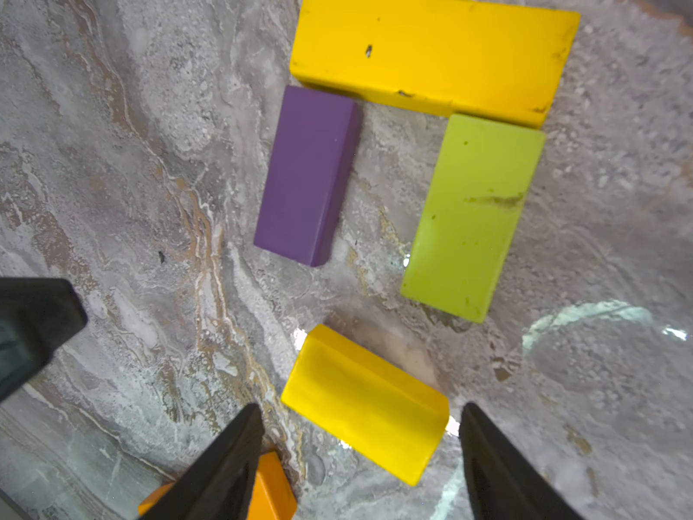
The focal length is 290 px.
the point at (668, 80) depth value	0.086 meters.
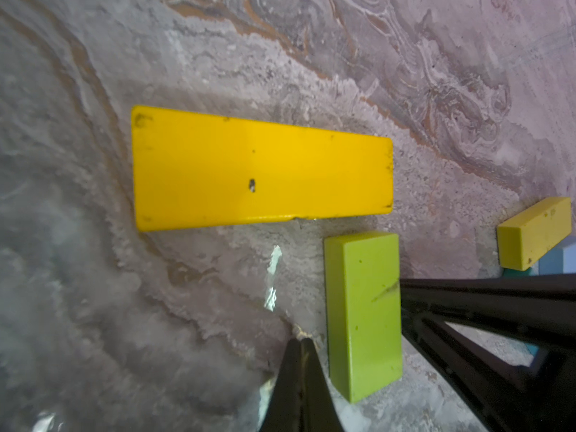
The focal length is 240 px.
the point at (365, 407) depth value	0.117 meters.
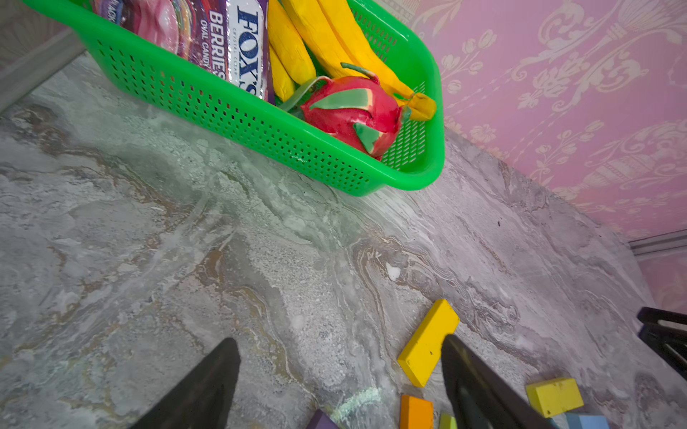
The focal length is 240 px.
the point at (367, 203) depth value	0.315 meters.
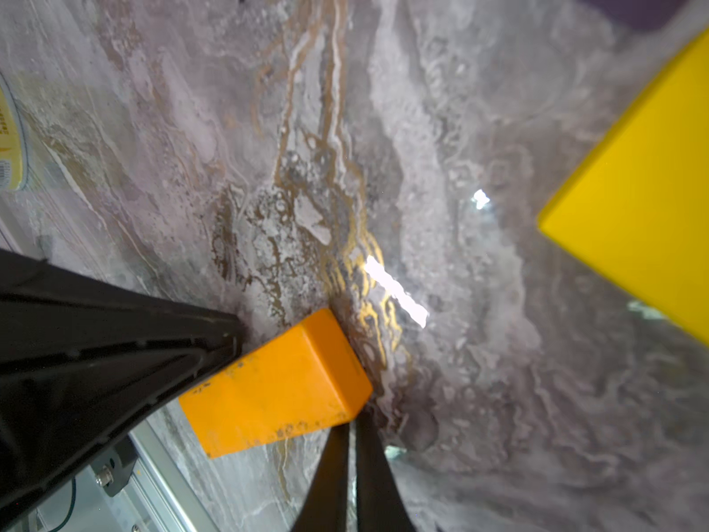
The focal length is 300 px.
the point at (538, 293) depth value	0.065 meters.
